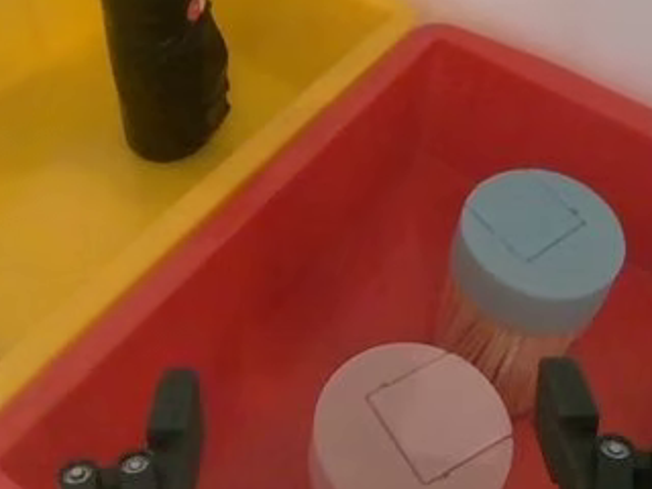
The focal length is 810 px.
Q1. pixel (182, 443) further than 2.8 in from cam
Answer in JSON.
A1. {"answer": true}

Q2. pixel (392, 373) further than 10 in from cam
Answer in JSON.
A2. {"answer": false}

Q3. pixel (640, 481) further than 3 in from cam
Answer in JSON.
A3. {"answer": true}

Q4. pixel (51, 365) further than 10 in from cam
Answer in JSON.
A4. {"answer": false}

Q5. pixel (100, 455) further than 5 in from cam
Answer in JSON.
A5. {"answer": true}

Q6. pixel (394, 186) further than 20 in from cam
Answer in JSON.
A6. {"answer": false}

